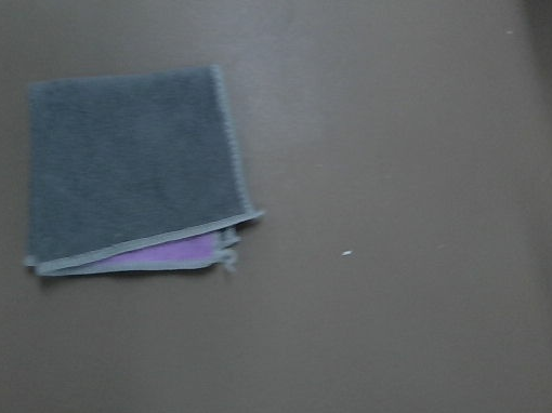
For the log: distance between the spot at (110,329) and the spot at (61,64)? Use cm. A rough figure will do. Answer in a sentence.
Answer:
That's roughly 18 cm.
For the log: distance between the spot at (130,228) and the spot at (208,245)? Use cm. A rough figure will do. Answer in a sentence.
Answer:
That's roughly 5 cm.
For the log: distance between the spot at (202,108) and the spot at (11,334)? Use cm. A rough figure will do. Answer in a sentence.
Answer:
That's roughly 18 cm.
Find the distance between the spot at (130,228) and the camera. Use cm. A rough figure will do. Answer in a sentence.
Answer:
The camera is 30 cm from the spot at (130,228).
